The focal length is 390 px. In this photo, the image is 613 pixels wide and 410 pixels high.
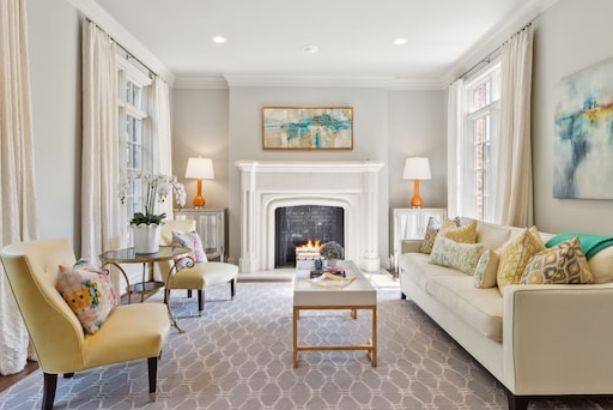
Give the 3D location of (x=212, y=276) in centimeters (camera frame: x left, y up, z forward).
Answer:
(95, -72, 392)

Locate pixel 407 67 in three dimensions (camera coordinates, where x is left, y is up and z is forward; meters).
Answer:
(-1.45, 1.96, 5.48)

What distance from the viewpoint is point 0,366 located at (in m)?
2.57

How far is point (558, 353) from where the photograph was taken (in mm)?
2035

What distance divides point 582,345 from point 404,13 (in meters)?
3.23

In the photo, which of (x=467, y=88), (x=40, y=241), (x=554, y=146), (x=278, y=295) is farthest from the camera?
(x=467, y=88)

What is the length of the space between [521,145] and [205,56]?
3.91 meters

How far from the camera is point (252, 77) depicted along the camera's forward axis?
581 cm

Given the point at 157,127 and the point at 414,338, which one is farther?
the point at 157,127

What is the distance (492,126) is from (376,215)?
6.55 feet

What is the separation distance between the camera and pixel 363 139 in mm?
5947

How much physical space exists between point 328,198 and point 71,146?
11.5 feet

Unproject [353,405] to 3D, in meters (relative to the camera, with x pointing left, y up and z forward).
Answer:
(-0.27, -1.14, 2.20)

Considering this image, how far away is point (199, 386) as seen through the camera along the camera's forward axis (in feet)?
7.98

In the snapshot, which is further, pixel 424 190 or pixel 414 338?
pixel 424 190

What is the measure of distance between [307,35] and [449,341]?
3.46 meters

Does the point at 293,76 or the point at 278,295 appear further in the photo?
the point at 293,76

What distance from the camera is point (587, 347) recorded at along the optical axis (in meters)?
2.03

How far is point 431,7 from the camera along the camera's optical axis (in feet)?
12.1

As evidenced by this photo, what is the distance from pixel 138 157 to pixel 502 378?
4769mm

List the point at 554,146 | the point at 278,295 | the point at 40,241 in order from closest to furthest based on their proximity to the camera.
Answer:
the point at 40,241 → the point at 554,146 → the point at 278,295

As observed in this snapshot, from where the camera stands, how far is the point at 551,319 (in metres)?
2.02

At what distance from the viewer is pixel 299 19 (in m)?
3.97
